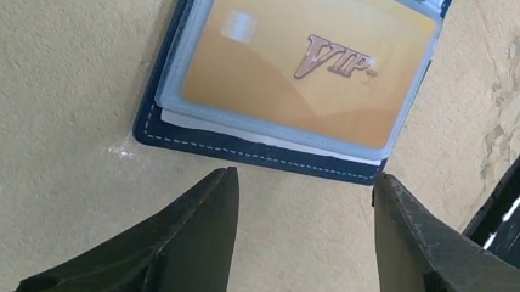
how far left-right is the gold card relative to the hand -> Maybe 1 millimeter right.
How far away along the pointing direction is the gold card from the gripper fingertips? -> Around 48 millimeters forward.
